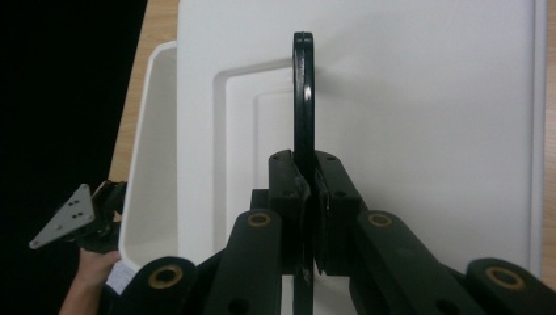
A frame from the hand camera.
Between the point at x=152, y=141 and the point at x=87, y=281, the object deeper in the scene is the point at x=87, y=281.
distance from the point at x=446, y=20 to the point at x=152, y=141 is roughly 11.6 in
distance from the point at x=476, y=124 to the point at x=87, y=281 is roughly 21.7 in
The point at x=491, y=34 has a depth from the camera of 5.2 in.
